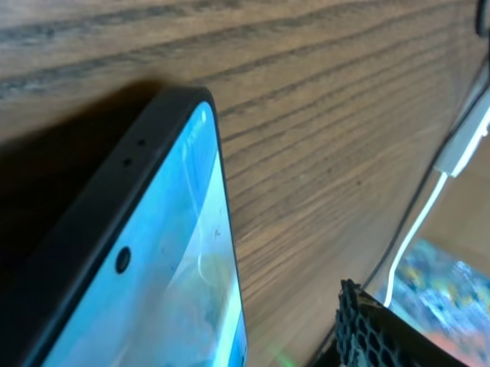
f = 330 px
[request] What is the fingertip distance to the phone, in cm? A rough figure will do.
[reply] 5 centimetres
